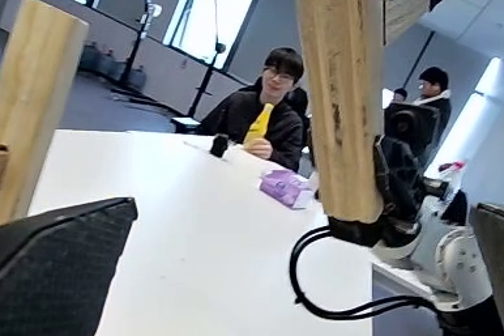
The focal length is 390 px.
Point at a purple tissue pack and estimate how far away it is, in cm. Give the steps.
Position in the image: (283, 184)
Endpoints: (264, 176), (310, 199)
Size in pixels = sqrt((310 - 264)^2 + (199 - 176)^2) = 51 px
True size: about 14.1 cm
Distance from the camera = focal length * true size / size in pixels = 390 * 14.1 / 51 = 107.8 cm
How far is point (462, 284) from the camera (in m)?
0.34
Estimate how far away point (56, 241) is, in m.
0.07
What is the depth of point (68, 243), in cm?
7.1
